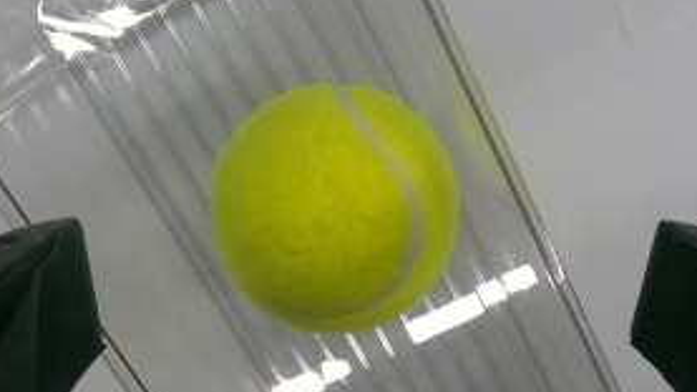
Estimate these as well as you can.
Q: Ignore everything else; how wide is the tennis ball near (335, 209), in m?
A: 0.060 m
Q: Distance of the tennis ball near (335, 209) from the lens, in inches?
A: 4.7 in
